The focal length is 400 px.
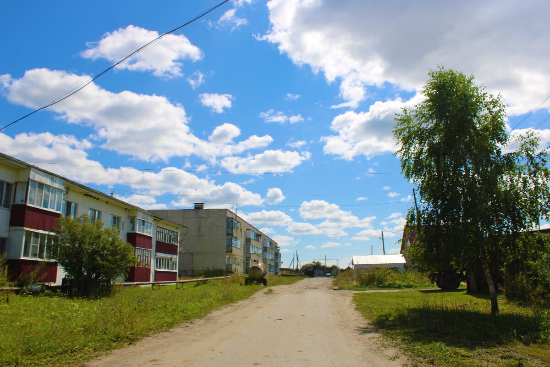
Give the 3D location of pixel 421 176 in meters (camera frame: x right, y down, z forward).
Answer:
(5.48, -0.27, 14.98)

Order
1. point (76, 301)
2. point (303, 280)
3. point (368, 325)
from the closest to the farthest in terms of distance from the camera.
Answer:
1. point (368, 325)
2. point (76, 301)
3. point (303, 280)

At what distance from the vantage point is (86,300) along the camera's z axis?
55.9ft

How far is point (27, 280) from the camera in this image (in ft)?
58.9

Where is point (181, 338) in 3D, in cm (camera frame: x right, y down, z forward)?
(-233, 388, 1000)

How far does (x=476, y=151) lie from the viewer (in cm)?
1320

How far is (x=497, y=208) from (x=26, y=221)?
2056 centimetres

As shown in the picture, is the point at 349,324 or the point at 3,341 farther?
the point at 349,324

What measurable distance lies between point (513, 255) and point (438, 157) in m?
4.09

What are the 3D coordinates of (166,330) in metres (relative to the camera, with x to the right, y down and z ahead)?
(-3.02, 4.09, 11.11)

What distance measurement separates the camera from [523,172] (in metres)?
13.1

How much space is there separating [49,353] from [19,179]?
15.4 meters

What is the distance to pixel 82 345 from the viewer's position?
8508 millimetres

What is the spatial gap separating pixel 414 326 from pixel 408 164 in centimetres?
633

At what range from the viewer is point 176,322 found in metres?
12.6

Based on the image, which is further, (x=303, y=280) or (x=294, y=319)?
(x=303, y=280)

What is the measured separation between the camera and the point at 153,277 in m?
36.4

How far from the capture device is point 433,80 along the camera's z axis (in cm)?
1446

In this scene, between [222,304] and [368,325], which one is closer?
[368,325]

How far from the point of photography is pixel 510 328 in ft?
32.9

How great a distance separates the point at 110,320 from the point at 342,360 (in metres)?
6.39

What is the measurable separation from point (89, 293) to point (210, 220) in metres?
44.2

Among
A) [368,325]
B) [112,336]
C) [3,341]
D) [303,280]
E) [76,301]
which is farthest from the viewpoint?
[303,280]
